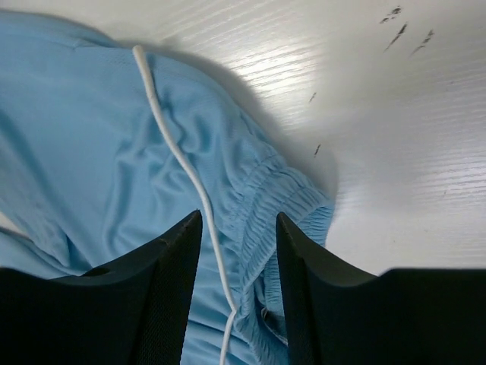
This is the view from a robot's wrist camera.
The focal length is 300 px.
fingertip plane to the fabric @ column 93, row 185: 10.1 centimetres
sideways alignment to the fabric: 14.8 centimetres left
